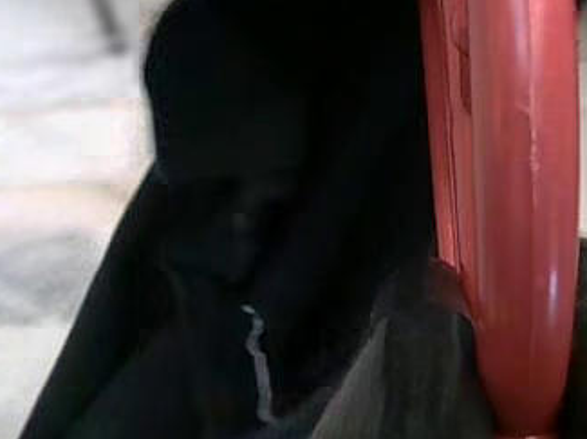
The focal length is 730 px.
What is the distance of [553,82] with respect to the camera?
0.061 metres

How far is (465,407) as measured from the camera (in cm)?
5.9

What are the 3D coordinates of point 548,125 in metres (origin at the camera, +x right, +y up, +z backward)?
(0.021, 0.008, -0.060)

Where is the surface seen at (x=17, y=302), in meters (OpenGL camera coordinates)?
(-0.349, -0.108, -0.962)

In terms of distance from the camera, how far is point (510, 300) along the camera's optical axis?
2.42 inches

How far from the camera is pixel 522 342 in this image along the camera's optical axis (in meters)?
0.061

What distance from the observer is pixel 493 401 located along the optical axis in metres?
0.063

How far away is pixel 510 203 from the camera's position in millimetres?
61

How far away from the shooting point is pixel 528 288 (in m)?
0.061

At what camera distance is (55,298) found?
3.193 feet

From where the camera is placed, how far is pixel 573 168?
6.1cm

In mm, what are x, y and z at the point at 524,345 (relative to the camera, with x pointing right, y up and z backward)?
(20, -11, -61)

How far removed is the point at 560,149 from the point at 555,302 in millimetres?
13
